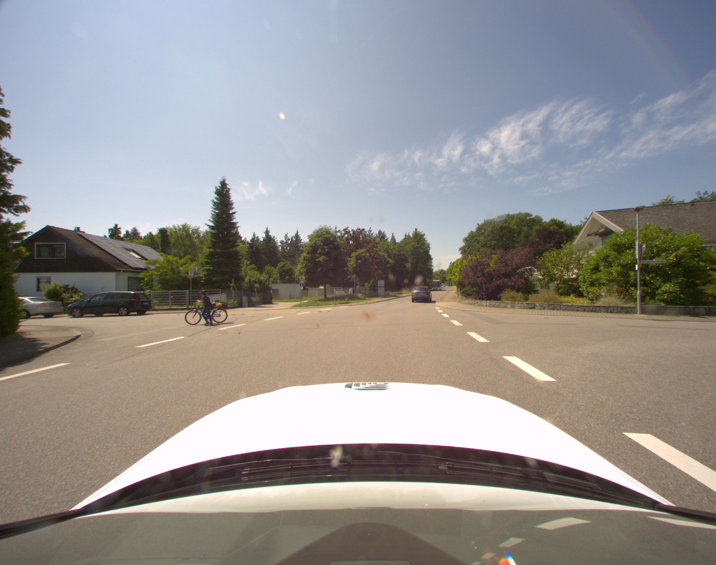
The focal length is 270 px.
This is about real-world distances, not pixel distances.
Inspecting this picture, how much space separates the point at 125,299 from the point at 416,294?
2255cm

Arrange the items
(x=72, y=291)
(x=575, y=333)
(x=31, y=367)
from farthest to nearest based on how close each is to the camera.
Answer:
(x=72, y=291)
(x=575, y=333)
(x=31, y=367)

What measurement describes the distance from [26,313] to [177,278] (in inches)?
714

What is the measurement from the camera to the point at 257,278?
114ft

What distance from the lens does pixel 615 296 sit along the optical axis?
1457 cm

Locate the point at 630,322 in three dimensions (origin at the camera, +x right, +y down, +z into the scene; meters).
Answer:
(10.01, 1.53, 10.03)

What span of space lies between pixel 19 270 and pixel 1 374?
656cm

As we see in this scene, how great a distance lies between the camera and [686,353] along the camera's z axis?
5584 millimetres

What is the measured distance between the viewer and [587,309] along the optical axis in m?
14.1

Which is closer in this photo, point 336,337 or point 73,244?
point 336,337

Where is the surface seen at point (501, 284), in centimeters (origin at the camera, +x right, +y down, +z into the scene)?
(1045, 25, 2026)

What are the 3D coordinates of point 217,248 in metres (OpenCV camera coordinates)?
(-15.58, -3.47, 28.63)

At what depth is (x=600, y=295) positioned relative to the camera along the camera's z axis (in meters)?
16.2

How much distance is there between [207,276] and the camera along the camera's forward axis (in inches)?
1094

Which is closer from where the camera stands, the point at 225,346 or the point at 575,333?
the point at 225,346

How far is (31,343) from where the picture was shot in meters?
7.88

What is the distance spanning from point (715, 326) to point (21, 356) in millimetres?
20050

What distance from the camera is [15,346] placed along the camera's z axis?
743 cm

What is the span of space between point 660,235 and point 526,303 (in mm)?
7336

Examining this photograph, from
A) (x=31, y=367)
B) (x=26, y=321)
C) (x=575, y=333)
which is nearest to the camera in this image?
(x=31, y=367)

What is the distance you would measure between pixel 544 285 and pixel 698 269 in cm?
1079

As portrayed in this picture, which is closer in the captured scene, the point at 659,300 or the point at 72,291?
the point at 659,300

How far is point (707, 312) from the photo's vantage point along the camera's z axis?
1187cm
